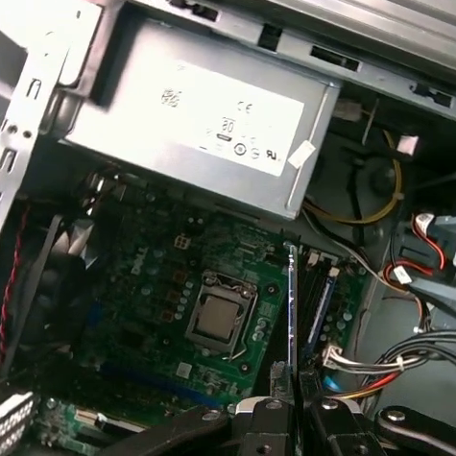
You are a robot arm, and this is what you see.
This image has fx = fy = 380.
A grasp on the CPU socket requires a jaw opening of about 1.9 inches.
A grasp on the white label @ (226, 117) requires a jaw opening of about 1.7 inches.
The range from the camera to the CPU socket is 13.3 inches.
At full length, the white label @ (226, 117) measures close to 3.0 inches.
